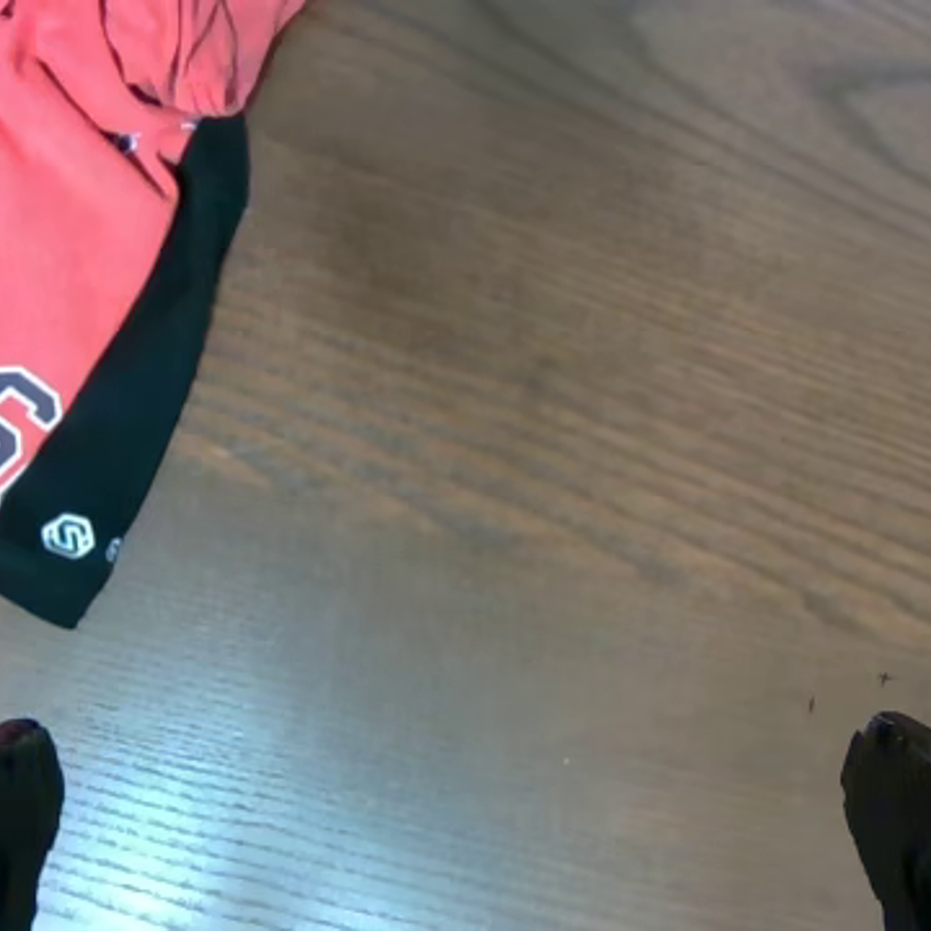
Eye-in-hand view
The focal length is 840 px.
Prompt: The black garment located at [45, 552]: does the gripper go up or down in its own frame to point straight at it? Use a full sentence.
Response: In the tool frame, pointing straight at the black garment located at [45, 552] requires the gripper to move down.

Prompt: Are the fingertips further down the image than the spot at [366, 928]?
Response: No.

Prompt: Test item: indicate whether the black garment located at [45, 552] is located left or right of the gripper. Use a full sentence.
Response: Compared with the jaws, the black garment located at [45, 552] is off to the left.

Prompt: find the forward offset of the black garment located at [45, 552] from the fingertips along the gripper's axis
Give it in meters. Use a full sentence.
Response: To be level with the black garment located at [45, 552], the gripper must still advance 0.203 m.

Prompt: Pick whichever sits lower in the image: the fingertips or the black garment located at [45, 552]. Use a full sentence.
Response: The fingertips are lower in the image.

